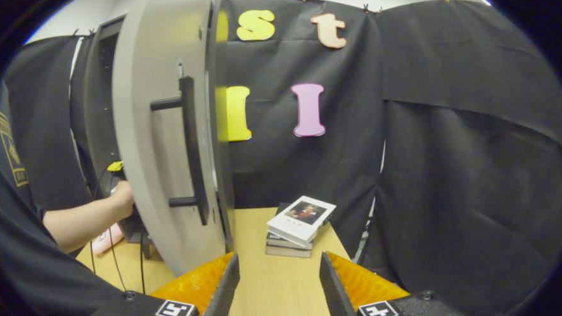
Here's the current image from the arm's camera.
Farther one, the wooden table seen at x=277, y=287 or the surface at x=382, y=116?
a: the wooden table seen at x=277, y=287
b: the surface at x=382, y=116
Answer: b
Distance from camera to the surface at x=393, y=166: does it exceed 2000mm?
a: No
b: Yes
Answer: a
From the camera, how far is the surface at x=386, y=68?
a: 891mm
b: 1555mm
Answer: a
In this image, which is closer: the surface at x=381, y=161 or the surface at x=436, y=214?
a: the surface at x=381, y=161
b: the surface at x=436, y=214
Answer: b
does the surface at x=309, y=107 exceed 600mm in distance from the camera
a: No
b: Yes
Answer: b
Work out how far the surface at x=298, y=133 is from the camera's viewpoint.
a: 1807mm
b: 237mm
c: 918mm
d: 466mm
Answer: c
